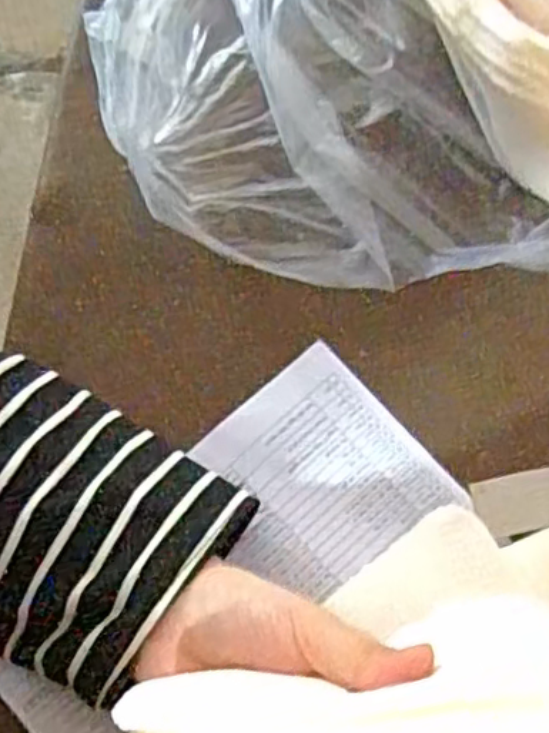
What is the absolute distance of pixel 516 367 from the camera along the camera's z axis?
0.400 metres

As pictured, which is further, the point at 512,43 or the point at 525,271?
the point at 525,271

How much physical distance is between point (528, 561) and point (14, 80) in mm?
1082

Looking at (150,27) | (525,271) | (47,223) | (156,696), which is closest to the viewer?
(156,696)

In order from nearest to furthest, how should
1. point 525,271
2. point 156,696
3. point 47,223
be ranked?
point 156,696, point 525,271, point 47,223

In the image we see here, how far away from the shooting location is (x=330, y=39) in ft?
1.398

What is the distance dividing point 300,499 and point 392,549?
47 millimetres

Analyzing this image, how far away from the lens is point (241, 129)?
0.422 meters

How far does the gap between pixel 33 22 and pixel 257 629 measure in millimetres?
1115

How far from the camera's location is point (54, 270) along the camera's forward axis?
1.352 ft

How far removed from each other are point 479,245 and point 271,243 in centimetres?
9.6

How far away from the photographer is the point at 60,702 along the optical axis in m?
0.355

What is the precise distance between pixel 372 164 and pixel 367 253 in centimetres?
4.3

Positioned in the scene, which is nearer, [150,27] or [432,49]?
[150,27]

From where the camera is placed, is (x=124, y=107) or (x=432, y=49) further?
(x=432, y=49)

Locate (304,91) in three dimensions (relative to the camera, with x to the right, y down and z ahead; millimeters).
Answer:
(15, -128, 423)

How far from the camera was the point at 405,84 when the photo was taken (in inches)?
16.61

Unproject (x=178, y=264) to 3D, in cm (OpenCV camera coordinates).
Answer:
(-4.3, -4.5, 40.4)

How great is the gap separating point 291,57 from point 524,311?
16.3 centimetres

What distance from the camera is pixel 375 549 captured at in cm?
36.6

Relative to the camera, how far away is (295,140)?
1.365ft

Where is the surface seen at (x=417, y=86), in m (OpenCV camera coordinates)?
(0.069, -0.131, 0.419)

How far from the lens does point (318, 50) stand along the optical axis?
42.5 cm
